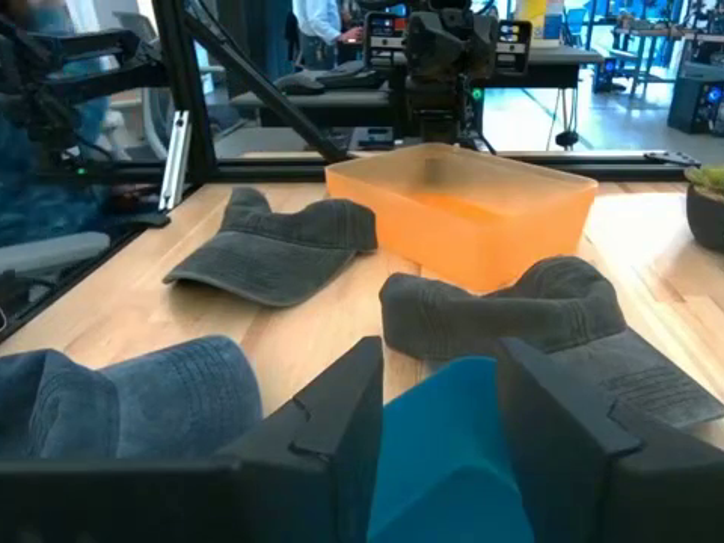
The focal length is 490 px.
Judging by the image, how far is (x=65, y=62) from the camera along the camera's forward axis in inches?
29.34

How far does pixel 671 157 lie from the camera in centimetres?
72.9

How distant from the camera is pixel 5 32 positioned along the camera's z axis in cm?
67.8

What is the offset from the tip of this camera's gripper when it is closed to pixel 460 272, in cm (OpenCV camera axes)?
(7.3, -1.8, 34.2)

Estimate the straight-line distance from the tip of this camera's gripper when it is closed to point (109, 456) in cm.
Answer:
23.1

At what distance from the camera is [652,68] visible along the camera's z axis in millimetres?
4130

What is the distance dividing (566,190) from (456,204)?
0.154 m

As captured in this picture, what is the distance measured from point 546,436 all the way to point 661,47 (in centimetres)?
510.3

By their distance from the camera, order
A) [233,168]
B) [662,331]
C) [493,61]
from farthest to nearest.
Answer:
[233,168] → [493,61] → [662,331]

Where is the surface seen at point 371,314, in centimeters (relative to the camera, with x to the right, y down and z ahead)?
(0.9, 3.7, 41.8)

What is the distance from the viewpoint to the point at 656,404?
25.4cm

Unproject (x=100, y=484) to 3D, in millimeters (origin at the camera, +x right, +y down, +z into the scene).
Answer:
(-18, 15, 36)

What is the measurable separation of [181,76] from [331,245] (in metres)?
0.380

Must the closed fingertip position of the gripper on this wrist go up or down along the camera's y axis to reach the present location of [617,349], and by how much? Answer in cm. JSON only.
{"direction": "down", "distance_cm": 3.0}

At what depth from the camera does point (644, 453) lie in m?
0.057

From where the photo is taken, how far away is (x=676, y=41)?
12.720 ft

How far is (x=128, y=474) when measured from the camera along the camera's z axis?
35 mm

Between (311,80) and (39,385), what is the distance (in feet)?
3.169

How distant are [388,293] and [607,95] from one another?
5.380 metres

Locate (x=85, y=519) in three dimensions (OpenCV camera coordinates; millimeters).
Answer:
(-20, 18, 37)

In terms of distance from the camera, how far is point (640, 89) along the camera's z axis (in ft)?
14.050

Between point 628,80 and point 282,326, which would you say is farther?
point 628,80

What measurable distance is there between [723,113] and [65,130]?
4256mm

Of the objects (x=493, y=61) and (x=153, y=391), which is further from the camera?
(x=493, y=61)

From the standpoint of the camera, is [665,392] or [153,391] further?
[153,391]

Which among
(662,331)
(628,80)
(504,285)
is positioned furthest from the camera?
(628,80)

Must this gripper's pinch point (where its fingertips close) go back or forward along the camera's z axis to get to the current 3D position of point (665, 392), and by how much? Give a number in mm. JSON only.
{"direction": "forward", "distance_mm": 154}
